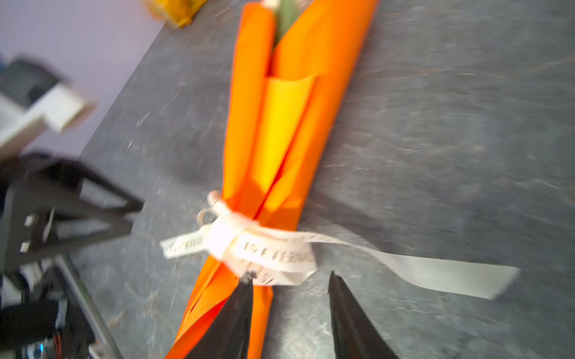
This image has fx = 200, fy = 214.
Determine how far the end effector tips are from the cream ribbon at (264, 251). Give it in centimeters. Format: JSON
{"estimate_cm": 7.8}
